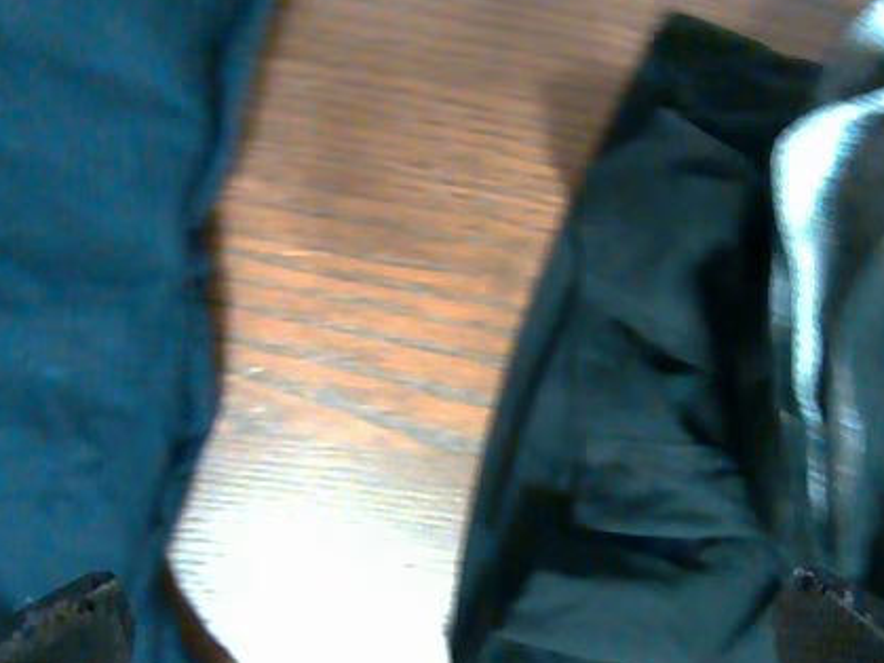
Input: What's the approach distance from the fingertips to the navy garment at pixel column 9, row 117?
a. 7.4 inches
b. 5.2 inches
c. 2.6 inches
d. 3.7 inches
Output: b. 5.2 inches
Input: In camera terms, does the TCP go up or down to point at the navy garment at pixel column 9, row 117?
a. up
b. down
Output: a. up
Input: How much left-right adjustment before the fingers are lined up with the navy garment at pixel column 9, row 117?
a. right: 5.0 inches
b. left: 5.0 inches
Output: b. left: 5.0 inches
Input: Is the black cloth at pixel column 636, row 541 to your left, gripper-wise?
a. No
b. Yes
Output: a. No
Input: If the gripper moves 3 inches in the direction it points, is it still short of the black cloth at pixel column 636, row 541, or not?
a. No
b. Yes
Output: b. Yes
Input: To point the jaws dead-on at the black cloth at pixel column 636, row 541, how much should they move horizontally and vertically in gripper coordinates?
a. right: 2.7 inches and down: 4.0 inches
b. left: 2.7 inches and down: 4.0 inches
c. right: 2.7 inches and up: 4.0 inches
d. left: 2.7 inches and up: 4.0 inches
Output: a. right: 2.7 inches and down: 4.0 inches
